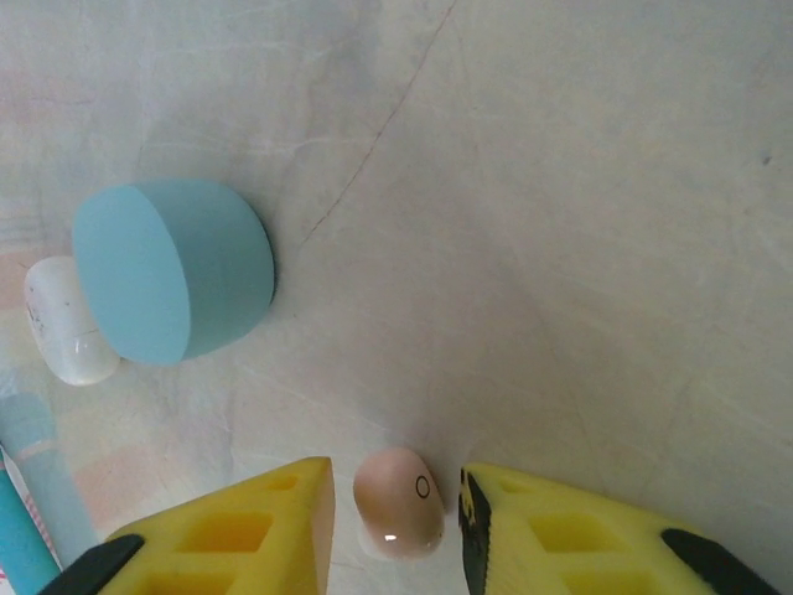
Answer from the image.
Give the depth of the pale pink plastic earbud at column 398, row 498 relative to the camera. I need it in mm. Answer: 90mm
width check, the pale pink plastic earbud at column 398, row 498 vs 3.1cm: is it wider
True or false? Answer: False
